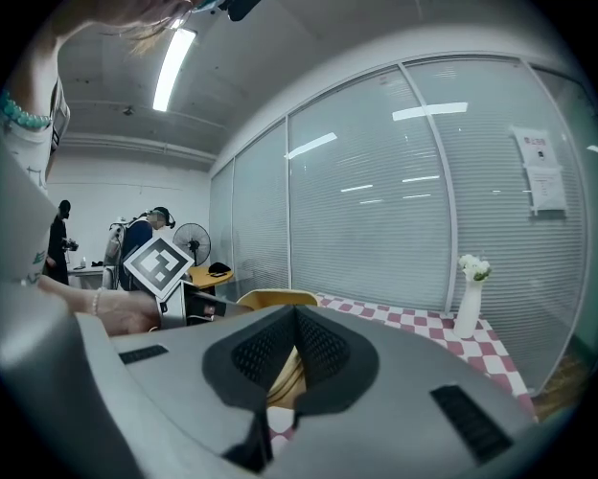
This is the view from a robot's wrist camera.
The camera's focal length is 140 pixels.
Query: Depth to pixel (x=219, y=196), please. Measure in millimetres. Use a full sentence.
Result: Pixel (x=219, y=196) sits 2163 millimetres from the camera.
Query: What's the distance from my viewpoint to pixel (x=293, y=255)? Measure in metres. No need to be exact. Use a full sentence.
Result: Relative to the camera, pixel (x=293, y=255) sits at a depth of 1.17 metres.
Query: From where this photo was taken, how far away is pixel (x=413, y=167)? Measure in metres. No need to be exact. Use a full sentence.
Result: The distance from the camera to pixel (x=413, y=167) is 0.60 metres.
